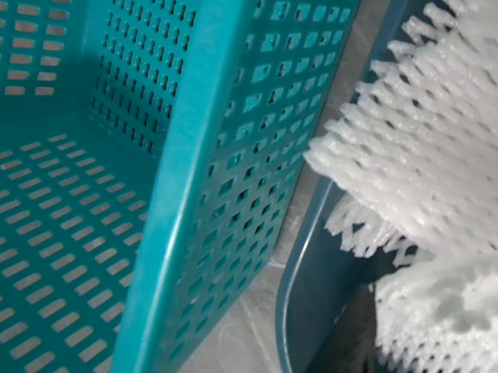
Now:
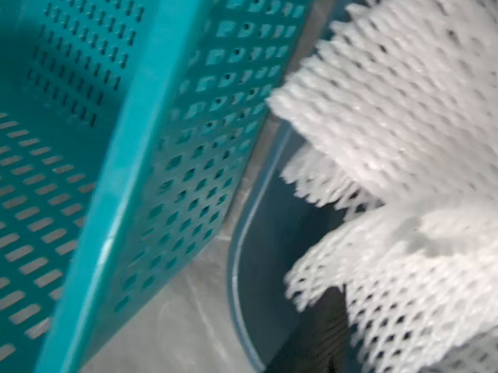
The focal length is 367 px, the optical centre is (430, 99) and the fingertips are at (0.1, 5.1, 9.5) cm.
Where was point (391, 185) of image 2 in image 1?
[442, 241]
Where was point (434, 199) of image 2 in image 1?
[489, 260]
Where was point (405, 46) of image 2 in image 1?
[456, 91]
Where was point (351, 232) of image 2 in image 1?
[400, 288]
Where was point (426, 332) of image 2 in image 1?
out of view
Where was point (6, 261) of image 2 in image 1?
[76, 294]
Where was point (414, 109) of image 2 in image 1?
[468, 158]
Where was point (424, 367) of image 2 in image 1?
out of view
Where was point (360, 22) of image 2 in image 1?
[404, 67]
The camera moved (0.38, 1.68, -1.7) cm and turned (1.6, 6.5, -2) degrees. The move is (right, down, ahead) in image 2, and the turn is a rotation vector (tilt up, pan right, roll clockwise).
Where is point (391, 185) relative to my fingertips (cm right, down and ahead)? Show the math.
Same point in image 1: (442, 241)
Lens distortion: small
Corrected for the turn = (442, 241) rotated by (-1.6, -6.5, 2) degrees = (395, 253)
Parallax in y = 253 - 185 = 68 px
Pixels from centre = 253 - 99 = 154 px
Depth = (focal length · move down - pixels from centre · move ahead) / parallax = (367 · 1.68 - 154 · (-1.7)) / 68 = (616.56 - (-261.8)) / 68 = 878.36 / 68 = 12.9 cm
Right of the camera = (x - centre x) · depth / focal length = (391 - 430) · 12.9 / 367 = -1.4 cm
Down from the camera = (y - centre y) · depth / focal length = (185 - 99) · 12.9 / 367 = 3.0 cm
Offset = (right, down, depth) - fingertips = (-1.4, 3.0, 12.9) - (0.1, 5.1, 9.5) = (-1.5, -2.1, 3.4) cm
Would the fingertips close on that exact spot? no
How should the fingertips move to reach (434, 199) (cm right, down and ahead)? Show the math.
Same point in image 1: (489, 260)
Lens distortion: small
Corrected for the turn = (489, 260) rotated by (-1.6, -6.5, 2) degrees = (442, 272)
Parallax in y = 272 - 199 = 73 px
Pixels from centre = 272 - 99 = 173 px
Depth = (focal length · move down - pixels from centre · move ahead) / parallax = (367 · 1.68 - 173 · (-1.7)) / 73 = (616.56 - (-294.1)) / 73 = 910.66 / 73 = 12.5 cm
Right of the camera ≈ 0.1 cm
Down from the camera ≈ 3.2 cm
Offset = (right, down, depth) - fingertips = (0.1, 3.2, 12.5) - (0.1, 5.1, 9.5) = (0.0, -1.9, 3.0) cm
Would the fingertips close on that exact spot? no
